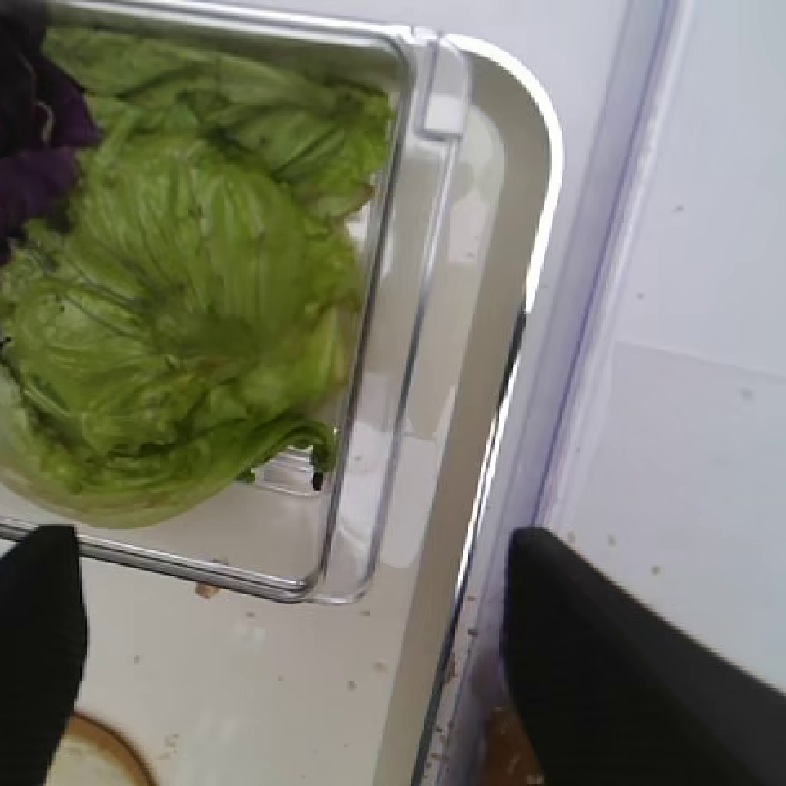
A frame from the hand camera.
**Question:** Tell me how far the end effector's fingertips are from the tray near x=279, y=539. Give it in cm.
**Answer:** 13.2 centimeters

